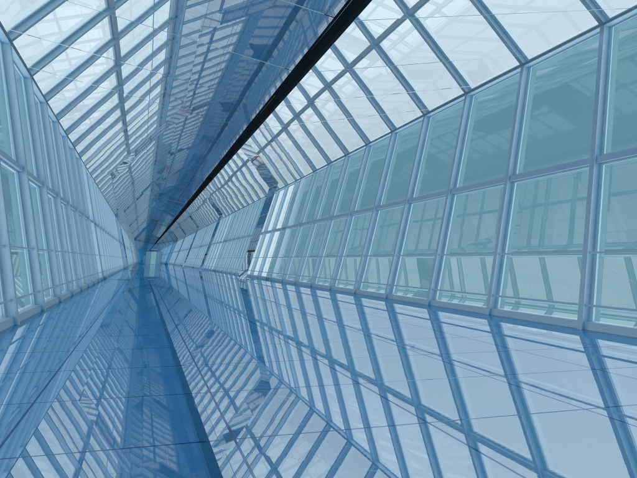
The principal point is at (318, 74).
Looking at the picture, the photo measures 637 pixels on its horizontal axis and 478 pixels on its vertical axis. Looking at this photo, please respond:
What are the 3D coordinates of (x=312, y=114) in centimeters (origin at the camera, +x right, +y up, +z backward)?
(-13, -85, -1131)

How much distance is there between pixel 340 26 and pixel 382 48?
1.03 metres

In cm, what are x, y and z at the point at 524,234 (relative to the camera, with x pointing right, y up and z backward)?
(1626, -1262, -4152)

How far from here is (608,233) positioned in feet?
148

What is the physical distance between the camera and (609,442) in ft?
8.07

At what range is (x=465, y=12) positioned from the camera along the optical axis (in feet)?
22.5

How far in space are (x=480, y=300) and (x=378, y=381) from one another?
37.6 metres

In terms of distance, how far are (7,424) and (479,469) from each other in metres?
2.27

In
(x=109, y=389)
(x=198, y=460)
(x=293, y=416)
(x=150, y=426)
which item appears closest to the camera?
(x=198, y=460)

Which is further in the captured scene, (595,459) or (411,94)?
(411,94)

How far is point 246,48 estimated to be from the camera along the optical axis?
25.3 ft

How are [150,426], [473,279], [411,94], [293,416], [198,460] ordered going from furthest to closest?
[473,279] → [411,94] → [293,416] → [150,426] → [198,460]

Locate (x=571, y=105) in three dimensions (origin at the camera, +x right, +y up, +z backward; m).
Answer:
(23.62, -2.86, -49.07)

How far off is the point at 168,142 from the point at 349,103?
620 centimetres

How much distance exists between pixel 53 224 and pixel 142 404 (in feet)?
59.8

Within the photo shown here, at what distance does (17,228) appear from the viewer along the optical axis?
55.5 ft

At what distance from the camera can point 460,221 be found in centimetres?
3811

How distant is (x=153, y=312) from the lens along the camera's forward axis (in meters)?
8.37

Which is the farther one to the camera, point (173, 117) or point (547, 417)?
point (173, 117)

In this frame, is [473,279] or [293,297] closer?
[293,297]

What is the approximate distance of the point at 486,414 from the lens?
9.53ft

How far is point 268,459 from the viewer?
2217mm

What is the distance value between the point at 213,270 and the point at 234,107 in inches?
1337
